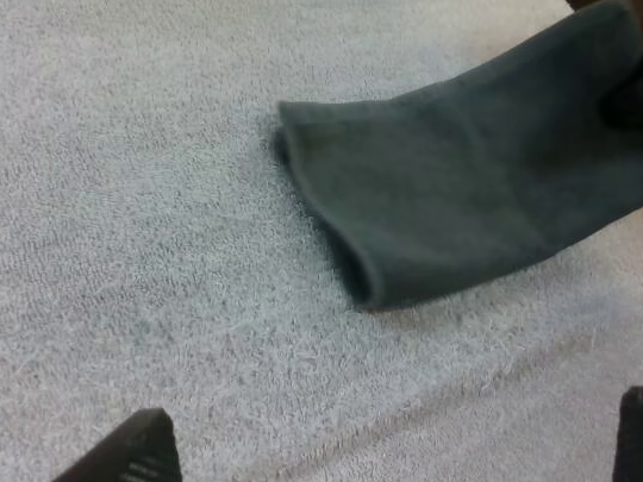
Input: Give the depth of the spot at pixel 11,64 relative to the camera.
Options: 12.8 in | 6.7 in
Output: 12.8 in
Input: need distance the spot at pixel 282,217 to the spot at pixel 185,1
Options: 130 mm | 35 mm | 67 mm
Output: 130 mm
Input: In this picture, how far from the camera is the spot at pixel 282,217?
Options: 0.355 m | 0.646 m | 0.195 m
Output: 0.355 m
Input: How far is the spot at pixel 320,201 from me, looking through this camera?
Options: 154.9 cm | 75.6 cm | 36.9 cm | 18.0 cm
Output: 36.9 cm
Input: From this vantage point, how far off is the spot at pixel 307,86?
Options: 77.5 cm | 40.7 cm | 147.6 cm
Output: 40.7 cm
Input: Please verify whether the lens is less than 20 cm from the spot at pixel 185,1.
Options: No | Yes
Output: No
